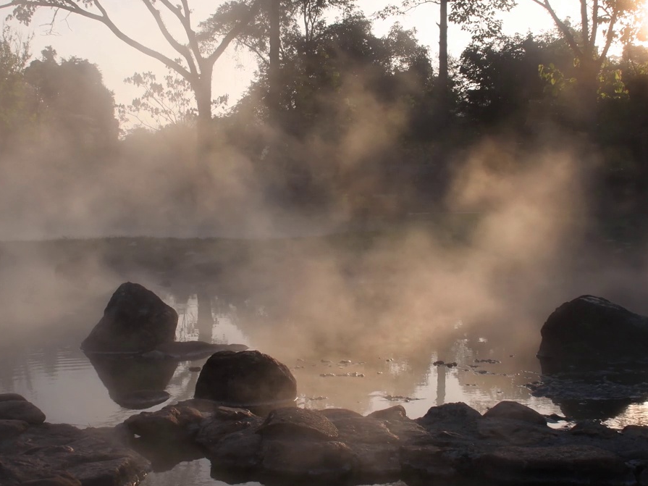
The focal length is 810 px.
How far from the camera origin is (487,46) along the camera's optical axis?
33233mm

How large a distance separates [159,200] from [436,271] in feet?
33.5

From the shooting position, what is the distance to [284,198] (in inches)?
1014

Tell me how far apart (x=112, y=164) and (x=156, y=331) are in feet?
62.6

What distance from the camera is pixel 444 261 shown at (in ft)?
63.1

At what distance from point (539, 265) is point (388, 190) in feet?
32.4

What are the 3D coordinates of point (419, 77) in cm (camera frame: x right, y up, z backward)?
(492, 853, -4162)

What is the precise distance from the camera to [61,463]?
541 centimetres

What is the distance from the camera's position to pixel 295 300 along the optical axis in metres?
14.2

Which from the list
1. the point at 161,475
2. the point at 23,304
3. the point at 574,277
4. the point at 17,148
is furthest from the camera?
the point at 17,148

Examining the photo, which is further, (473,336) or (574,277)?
(574,277)

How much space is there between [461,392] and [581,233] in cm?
1541

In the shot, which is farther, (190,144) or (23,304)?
(190,144)

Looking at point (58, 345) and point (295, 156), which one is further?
point (295, 156)

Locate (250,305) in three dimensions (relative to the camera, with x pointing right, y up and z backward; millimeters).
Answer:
(-1252, -1067, -13876)

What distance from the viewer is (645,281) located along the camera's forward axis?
16.4m

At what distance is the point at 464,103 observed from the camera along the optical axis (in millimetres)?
33178

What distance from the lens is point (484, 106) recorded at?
3252 cm

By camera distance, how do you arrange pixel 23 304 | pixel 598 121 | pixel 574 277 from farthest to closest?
pixel 598 121, pixel 574 277, pixel 23 304

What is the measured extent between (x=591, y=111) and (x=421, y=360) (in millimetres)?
16274

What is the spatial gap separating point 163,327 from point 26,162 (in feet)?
70.2

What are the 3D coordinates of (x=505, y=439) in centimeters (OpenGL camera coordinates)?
(134, -146, -600)

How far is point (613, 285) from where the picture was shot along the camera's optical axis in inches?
624
